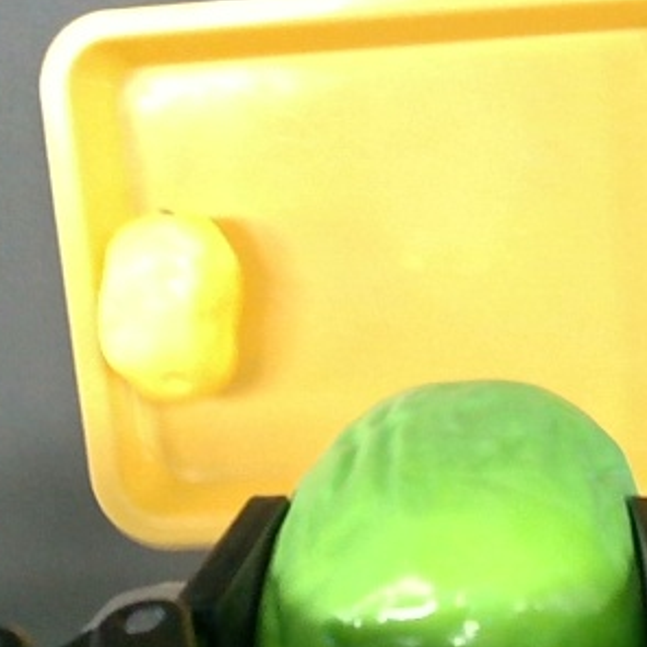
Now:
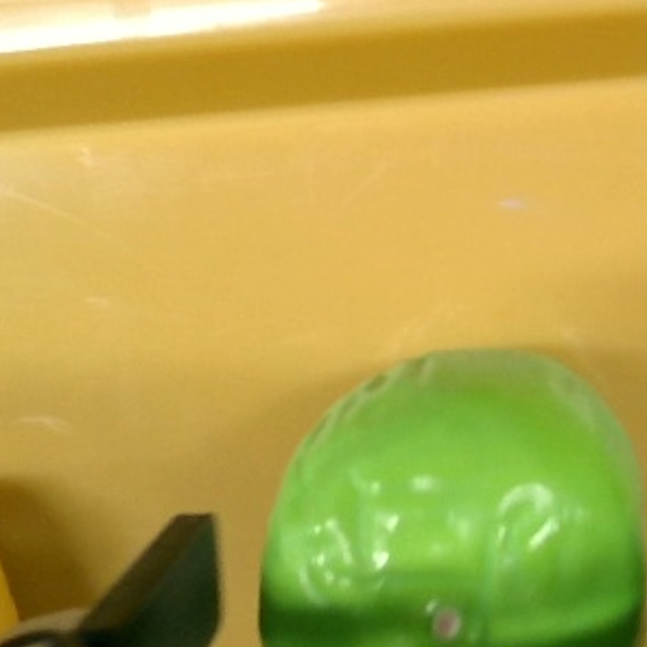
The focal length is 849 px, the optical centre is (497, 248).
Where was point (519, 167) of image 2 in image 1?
[463, 78]
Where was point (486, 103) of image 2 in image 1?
[449, 50]
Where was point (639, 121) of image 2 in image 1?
[517, 59]
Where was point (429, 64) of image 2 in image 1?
[423, 31]
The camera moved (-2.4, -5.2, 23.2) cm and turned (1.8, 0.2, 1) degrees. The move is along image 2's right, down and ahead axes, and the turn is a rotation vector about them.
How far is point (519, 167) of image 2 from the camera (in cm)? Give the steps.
Match in image 1: (463, 78)
Lens distortion: small
With the camera's turn undone = (463, 78) rotated by (-1.8, -0.2, -1) degrees = (458, 106)
Shift in x = 458 - 519 = -61 px
Pixels from centre = 458 - 497 = -39 px
Depth = (focal length * move right - pixels from centre * move ahead) / shift = (849 * (-2.4) - (-39) * 23.2) / (-61) = (-2037.6 - (-904.8)) / (-61) = -1132.8 / (-61) = 18.6 cm
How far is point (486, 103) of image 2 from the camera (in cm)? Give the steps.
Match in image 1: (449, 50)
Lens distortion: small
With the camera's turn undone = (449, 50) rotated by (-1.8, -0.2, -1) degrees = (443, 79)
Shift in x = 443 - 486 = -43 px
Pixels from centre = 443 - 497 = -54 px
Depth = (focal length * move right - pixels from centre * move ahead) / shift = (849 * (-2.4) - (-54) * 23.2) / (-43) = (-2037.6 - (-1252.8)) / (-43) = -784.8 / (-43) = 18.3 cm
